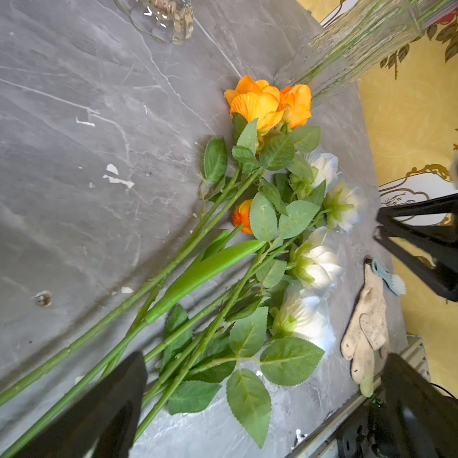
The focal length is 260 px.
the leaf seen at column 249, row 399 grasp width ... 3cm
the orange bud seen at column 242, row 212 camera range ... 28cm
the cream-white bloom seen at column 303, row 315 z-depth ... 27cm
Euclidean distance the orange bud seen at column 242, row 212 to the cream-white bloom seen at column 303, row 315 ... 12cm
